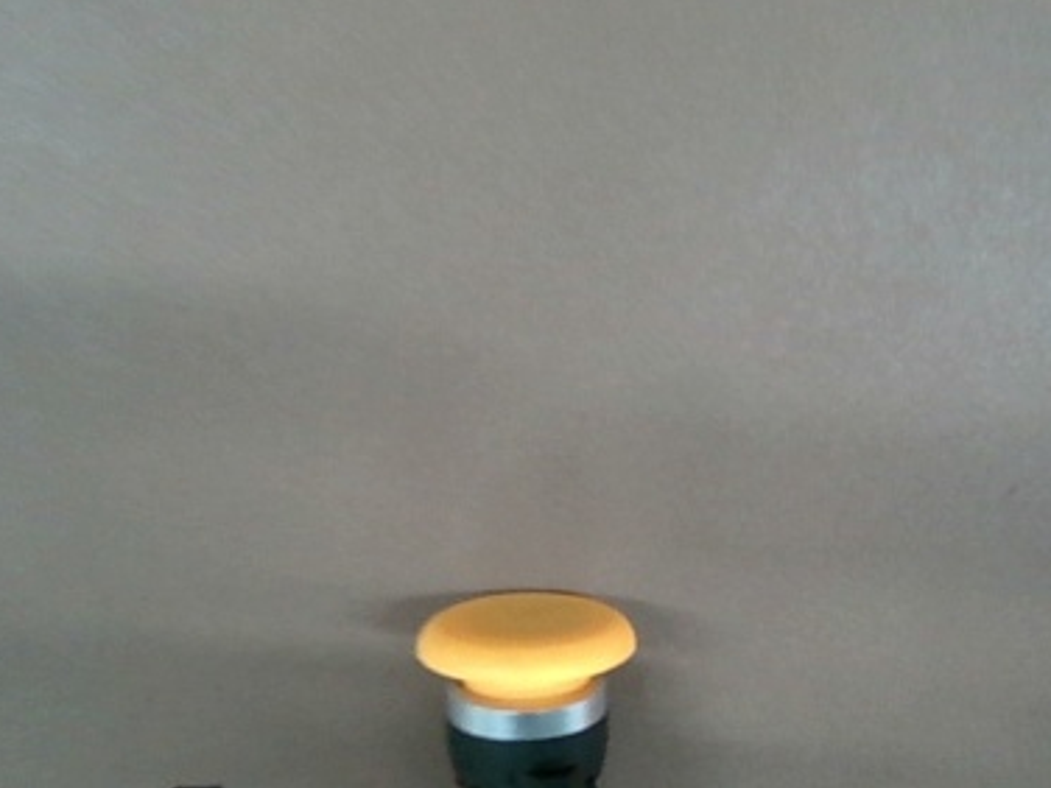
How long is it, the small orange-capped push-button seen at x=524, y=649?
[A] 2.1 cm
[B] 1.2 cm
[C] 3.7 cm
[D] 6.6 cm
[C] 3.7 cm
